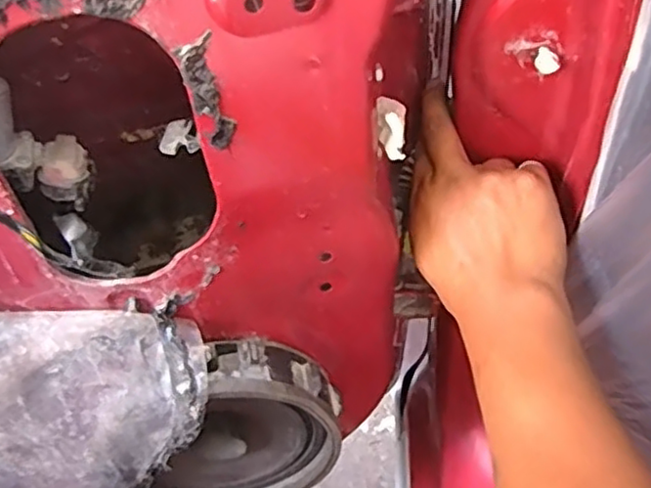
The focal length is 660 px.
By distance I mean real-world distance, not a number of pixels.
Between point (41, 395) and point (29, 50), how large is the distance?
20.6cm

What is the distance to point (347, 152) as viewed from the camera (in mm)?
342

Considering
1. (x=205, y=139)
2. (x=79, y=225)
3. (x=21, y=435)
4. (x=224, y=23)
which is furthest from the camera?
(x=21, y=435)

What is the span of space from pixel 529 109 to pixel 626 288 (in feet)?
0.44

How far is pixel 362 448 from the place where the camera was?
942 millimetres

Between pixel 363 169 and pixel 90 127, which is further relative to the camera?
pixel 90 127

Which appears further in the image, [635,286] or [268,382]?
[268,382]

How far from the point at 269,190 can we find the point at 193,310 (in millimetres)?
102

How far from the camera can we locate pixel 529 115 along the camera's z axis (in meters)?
0.43

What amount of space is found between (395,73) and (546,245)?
0.16 m

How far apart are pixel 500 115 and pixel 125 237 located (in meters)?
0.29

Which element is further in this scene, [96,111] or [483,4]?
[96,111]

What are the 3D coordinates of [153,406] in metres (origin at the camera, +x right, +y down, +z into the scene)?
(-0.104, 0.097, 0.399)

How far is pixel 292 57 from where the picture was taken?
0.30 m

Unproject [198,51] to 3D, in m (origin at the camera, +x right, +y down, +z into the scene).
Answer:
(-0.057, -0.087, 0.289)

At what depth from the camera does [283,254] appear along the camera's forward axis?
0.38 meters

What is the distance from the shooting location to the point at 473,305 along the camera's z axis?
39.2 cm

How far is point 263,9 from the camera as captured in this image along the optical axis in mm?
285

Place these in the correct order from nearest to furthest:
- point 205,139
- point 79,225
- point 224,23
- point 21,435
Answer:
point 224,23, point 205,139, point 79,225, point 21,435

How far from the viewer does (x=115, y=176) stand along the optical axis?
1.553 feet

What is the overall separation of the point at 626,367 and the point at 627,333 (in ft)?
0.07

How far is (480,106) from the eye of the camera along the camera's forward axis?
0.43 metres

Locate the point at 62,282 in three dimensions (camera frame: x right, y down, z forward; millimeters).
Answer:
(-150, 21, 372)
